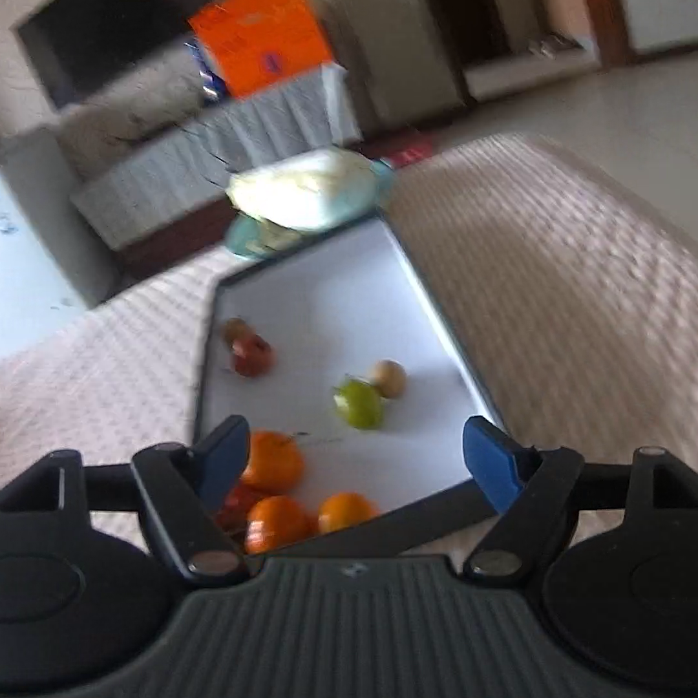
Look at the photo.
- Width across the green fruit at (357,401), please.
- ~0.027 m
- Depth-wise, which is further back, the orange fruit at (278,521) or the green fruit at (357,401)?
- the green fruit
